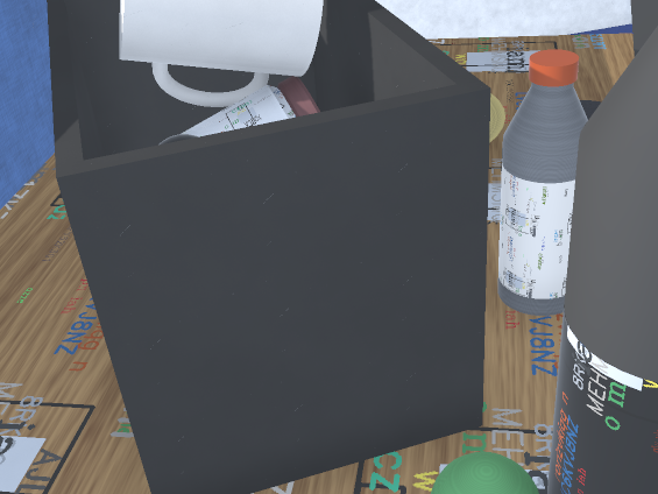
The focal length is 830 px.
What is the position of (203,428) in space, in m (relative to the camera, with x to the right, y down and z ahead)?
(-0.067, 0.097, 0.441)

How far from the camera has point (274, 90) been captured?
53.1cm

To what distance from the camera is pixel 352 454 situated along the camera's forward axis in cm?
48.6

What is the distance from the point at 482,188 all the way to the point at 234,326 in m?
0.143

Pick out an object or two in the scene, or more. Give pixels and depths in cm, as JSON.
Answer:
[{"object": "mug", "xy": [220, 27], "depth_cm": 48.1}, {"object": "bottle", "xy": [539, 186], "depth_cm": 53.6}]

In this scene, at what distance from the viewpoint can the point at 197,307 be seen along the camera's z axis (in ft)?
1.315

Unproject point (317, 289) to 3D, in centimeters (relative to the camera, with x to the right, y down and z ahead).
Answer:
(-0.6, 2.2, 41.7)

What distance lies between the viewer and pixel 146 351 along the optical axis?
1.329 ft

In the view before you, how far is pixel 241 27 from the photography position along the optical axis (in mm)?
484

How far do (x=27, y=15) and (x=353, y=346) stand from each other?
667 millimetres

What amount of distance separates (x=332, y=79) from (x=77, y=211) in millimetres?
303

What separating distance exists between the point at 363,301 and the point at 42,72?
66.9 centimetres

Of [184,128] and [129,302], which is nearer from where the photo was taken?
[129,302]

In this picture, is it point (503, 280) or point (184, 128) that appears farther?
point (184, 128)

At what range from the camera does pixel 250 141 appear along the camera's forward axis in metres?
0.365

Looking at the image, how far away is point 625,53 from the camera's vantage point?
0.996 meters

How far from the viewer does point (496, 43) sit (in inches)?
41.75
